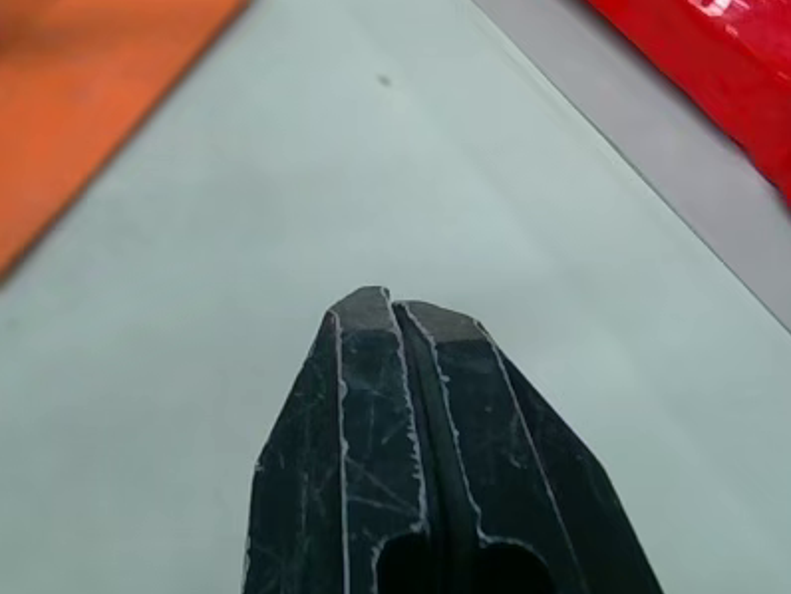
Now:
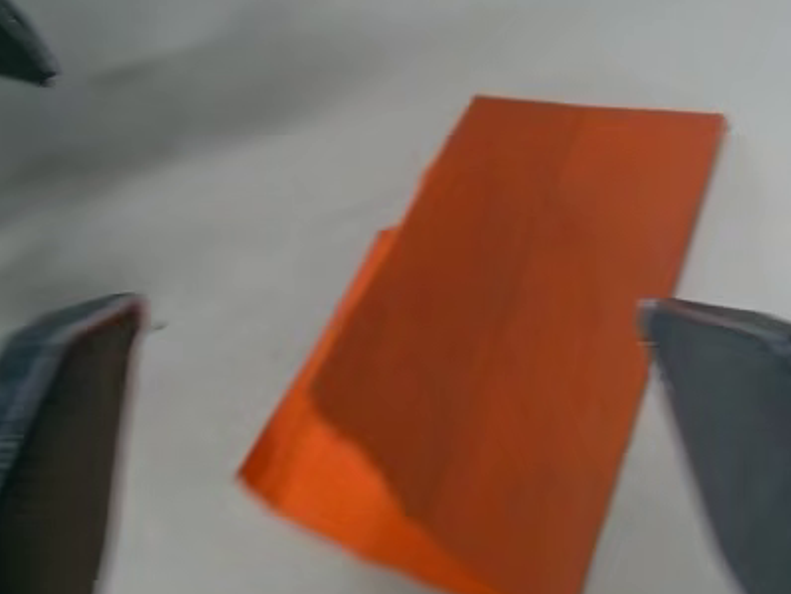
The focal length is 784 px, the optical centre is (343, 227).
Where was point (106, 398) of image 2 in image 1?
on the gripper
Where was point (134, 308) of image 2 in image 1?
on the gripper
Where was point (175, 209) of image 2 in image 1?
out of view
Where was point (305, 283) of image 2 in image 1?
out of view
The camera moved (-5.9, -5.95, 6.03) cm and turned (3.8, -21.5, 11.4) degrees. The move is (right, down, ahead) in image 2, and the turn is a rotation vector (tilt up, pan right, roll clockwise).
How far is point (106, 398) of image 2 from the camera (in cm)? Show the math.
Same point in image 1: it moves with the camera, so can't triangulate
Depth by eye: about 8.9 cm
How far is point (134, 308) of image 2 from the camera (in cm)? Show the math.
Same point in image 1: it moves with the camera, so can't triangulate
Depth by eye: about 10.2 cm
